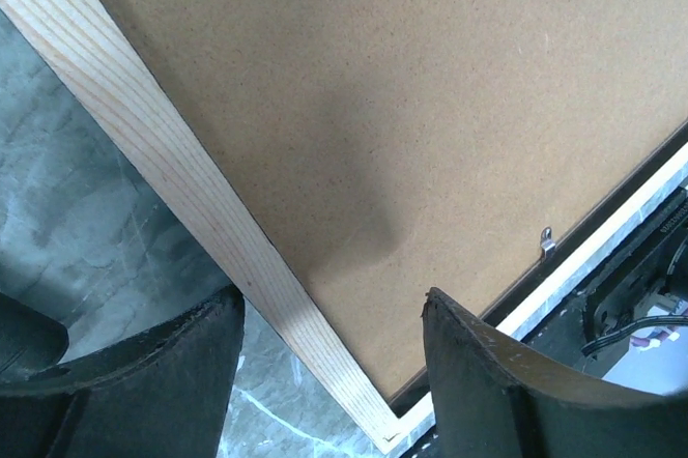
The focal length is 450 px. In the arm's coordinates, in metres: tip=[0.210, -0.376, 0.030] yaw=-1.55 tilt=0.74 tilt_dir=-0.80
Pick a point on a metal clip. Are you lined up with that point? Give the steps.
Metal clip: at (547, 246)
Going straight down, the gripper lands at: (321, 284)
Offset right in the image ~ 0.129 m
Offset up in the image ~ -0.015 m, after correcting for the viewing angle (in raw pixels, the point is above the landing spot)
Image right, in the arm's axes = (cos(yaw), sin(yaw)) = (cos(-1.55), sin(-1.55)) = (0.021, -1.000)
Image up, in the arm's axes = (-sin(yaw), cos(yaw)) = (1.000, 0.021)
Move = offset right * image right + offset up * image up = 0.129 * (0.021, -1.000) + (-0.015) * (1.000, 0.021) = (-0.012, -0.129) m
Target = tip + move = (0.210, -0.376) + (-0.012, -0.129) = (0.198, -0.505) m
Length of the move = sqrt((-0.012)**2 + (-0.129)**2) = 0.130 m
Lined up (within 0.02 m)? 0.130 >= 0.02, so no
